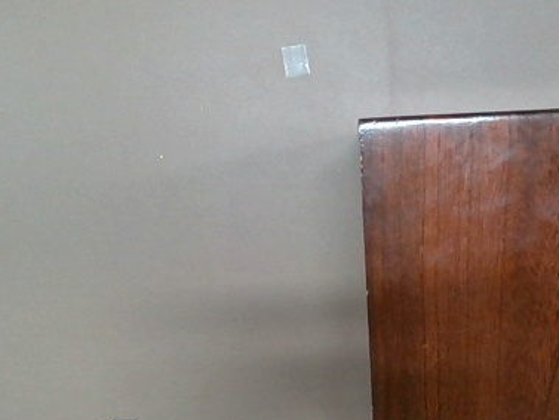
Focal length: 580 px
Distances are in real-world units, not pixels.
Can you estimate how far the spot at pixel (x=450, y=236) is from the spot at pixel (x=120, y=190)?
365 mm
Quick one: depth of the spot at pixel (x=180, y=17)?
578 mm
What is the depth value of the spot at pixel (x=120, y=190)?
604 mm
